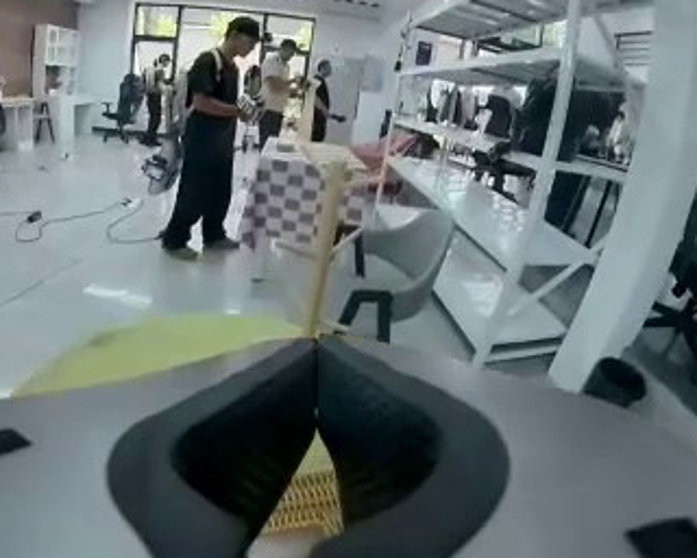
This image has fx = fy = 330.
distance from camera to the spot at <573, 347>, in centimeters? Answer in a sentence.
The z-distance from the camera to the spot at <573, 347> is 148.8 centimeters.

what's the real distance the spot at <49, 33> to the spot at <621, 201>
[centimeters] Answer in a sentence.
Taking depth into account, the spot at <49, 33> and the spot at <621, 201> are 669.2 centimeters apart.

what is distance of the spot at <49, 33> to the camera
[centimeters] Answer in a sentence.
Measured from the camera, the spot at <49, 33> is 282.4 centimeters away.

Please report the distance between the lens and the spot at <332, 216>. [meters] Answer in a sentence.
The camera is separated from the spot at <332, 216> by 0.389 meters.

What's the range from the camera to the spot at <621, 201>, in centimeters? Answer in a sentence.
The camera is separated from the spot at <621, 201> by 117.0 centimeters.

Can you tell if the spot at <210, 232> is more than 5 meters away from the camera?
No

